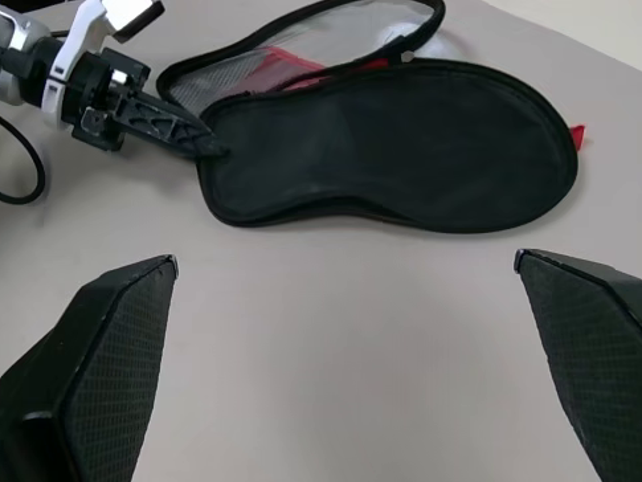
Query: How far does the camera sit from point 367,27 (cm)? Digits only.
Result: 52.6
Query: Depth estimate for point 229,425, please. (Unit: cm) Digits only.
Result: 25.4
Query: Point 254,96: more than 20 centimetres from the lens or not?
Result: yes
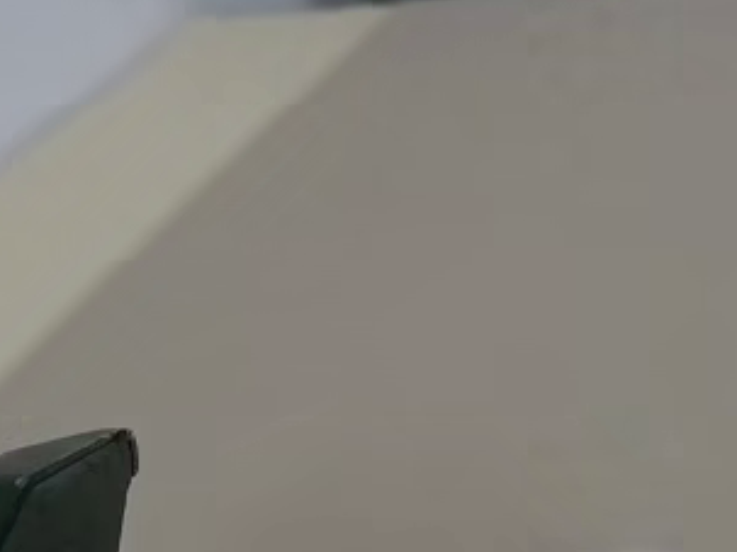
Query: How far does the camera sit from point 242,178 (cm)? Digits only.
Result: 54.8
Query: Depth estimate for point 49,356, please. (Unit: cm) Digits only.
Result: 44.1
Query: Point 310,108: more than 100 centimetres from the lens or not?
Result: no
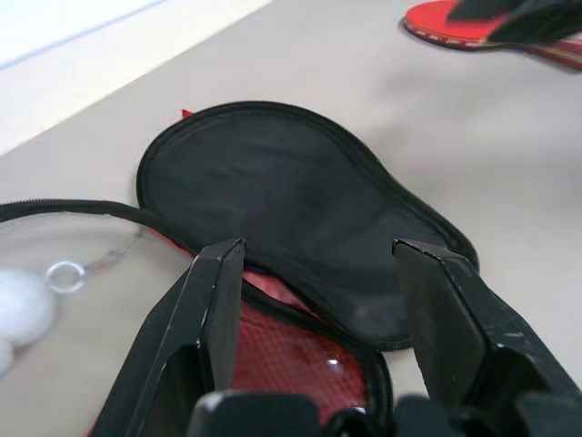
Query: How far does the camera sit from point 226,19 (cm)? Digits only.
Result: 53.5
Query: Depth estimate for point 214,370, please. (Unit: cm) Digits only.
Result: 6.4
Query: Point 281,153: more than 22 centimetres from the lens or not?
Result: yes
